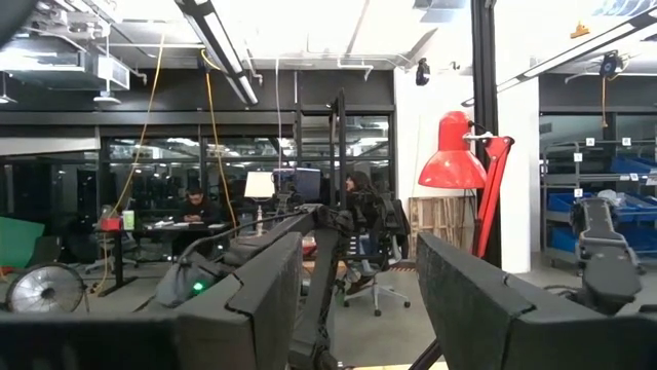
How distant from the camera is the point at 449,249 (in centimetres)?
9.0

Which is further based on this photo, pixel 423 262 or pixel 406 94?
pixel 406 94

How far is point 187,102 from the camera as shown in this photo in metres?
5.028

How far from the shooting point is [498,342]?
64mm

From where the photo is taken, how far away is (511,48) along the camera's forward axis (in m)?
3.493

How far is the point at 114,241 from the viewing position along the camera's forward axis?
13.211ft

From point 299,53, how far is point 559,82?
3.940 m

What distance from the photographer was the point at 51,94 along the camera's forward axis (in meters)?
4.883

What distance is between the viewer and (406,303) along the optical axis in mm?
3433

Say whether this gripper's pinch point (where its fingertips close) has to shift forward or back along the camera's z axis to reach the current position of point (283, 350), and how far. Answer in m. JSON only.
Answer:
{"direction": "back", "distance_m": 0.028}

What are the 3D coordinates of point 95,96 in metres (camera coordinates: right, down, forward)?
(-3.501, -1.372, 4.906)

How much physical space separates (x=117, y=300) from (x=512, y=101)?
5355mm

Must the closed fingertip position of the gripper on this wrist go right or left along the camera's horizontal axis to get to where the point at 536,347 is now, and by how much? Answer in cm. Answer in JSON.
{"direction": "right", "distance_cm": 2.3}

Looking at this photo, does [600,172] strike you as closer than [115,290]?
No

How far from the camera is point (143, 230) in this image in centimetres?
384.4

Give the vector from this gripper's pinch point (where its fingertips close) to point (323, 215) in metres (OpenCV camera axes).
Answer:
(-0.024, 0.036, 0.572)

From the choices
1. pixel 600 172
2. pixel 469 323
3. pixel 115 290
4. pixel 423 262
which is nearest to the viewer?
pixel 469 323

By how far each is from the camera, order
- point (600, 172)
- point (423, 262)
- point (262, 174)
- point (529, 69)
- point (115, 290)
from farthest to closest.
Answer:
point (600, 172) > point (115, 290) > point (529, 69) > point (262, 174) > point (423, 262)

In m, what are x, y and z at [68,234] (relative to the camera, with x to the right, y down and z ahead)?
(-3.810, 0.677, 4.772)

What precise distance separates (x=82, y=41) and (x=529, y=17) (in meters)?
4.925

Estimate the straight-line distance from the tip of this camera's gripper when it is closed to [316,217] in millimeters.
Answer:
568

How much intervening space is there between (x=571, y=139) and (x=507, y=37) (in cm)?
240.0

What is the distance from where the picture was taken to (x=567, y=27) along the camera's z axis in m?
2.452

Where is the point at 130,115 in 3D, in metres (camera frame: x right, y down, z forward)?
(-2.998, -1.088, 4.948)

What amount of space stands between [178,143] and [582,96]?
6.143m

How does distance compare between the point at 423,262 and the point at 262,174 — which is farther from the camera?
the point at 262,174

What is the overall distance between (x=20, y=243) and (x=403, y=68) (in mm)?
5825
